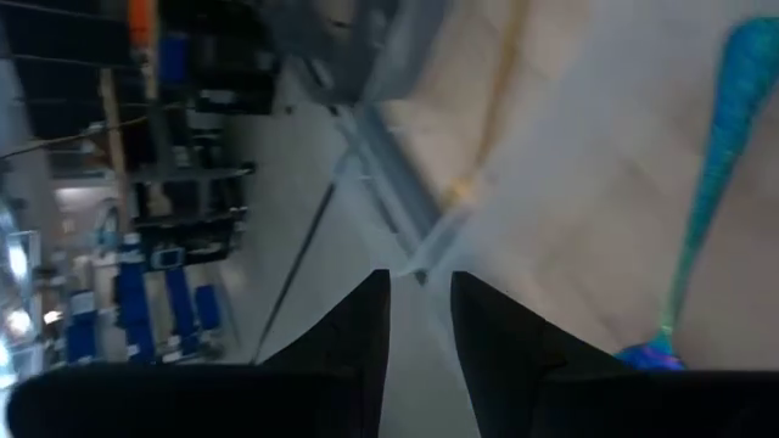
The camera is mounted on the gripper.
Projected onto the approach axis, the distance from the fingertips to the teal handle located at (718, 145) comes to 6.6cm.
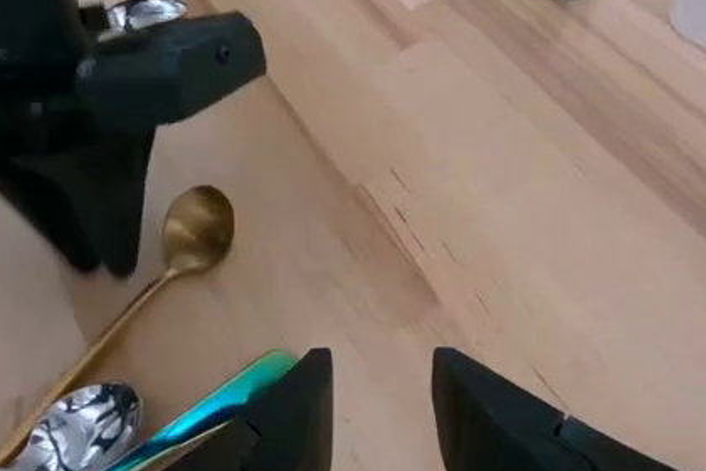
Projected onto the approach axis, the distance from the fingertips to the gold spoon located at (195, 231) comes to 13.6cm.
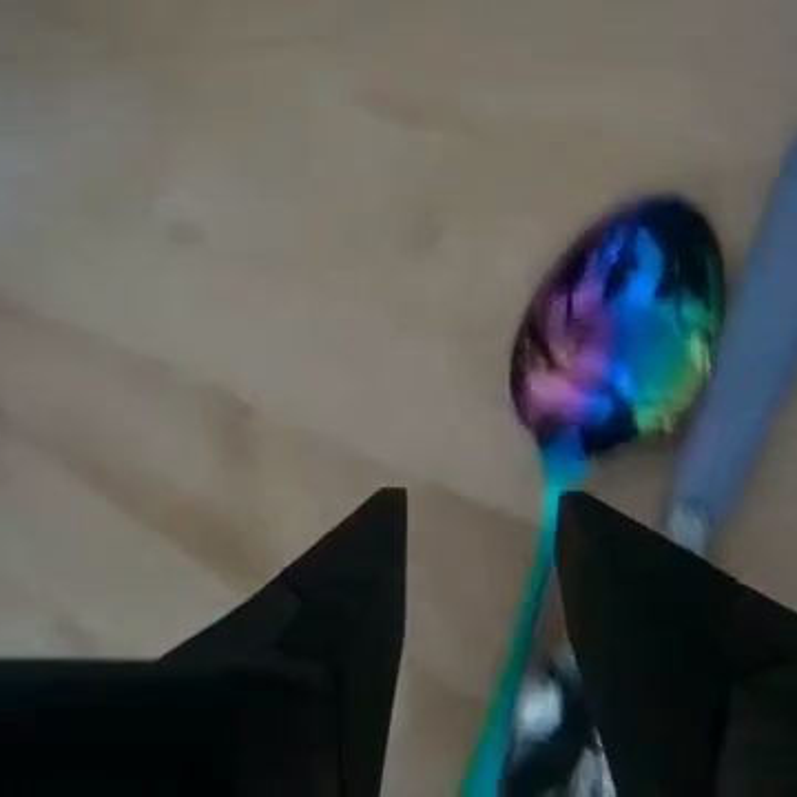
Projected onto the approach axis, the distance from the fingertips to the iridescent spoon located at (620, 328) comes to 5.6cm.
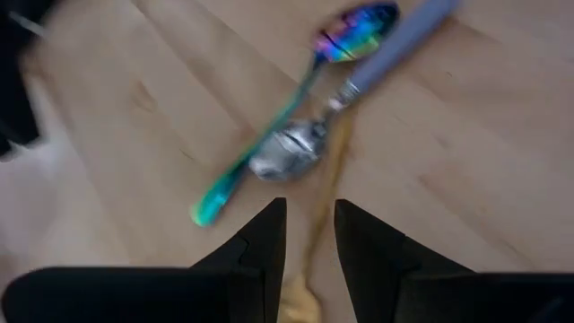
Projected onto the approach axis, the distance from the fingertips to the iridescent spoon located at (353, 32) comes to 11.0cm.
